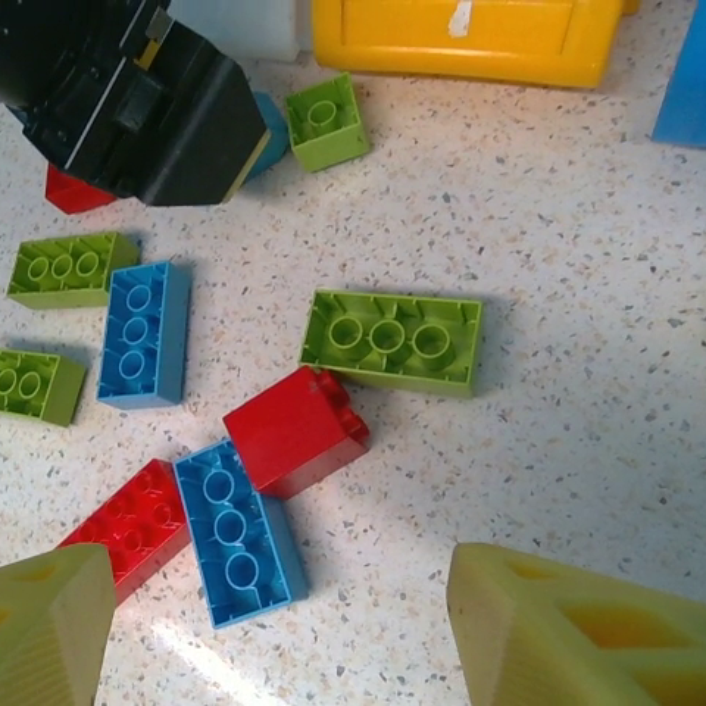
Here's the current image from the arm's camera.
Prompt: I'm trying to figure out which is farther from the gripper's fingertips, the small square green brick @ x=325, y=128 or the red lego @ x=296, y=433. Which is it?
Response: small square green brick

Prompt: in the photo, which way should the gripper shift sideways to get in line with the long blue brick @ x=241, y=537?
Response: left

